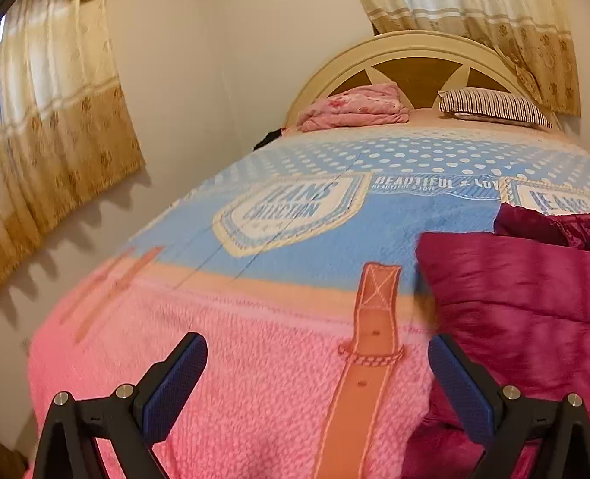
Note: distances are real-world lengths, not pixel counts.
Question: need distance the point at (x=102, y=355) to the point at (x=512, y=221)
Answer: Around 59.1 cm.

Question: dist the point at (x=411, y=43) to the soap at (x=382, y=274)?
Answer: Soap not found.

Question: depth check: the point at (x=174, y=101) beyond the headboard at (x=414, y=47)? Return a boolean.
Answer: True

